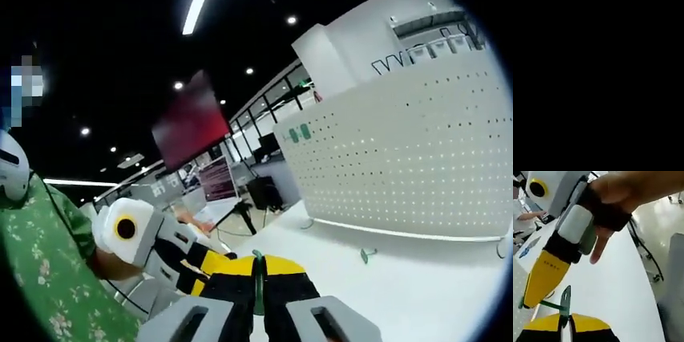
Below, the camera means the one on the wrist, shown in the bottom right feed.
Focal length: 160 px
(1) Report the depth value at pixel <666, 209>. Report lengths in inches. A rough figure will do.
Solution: 89 inches
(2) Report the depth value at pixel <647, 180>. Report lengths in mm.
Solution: 194 millimetres
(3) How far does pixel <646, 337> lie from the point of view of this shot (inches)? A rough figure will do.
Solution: 12 inches
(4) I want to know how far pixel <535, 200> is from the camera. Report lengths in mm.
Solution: 183 millimetres
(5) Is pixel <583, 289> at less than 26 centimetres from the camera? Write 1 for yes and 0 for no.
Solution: 0
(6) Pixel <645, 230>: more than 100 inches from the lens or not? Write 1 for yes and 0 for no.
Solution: 0
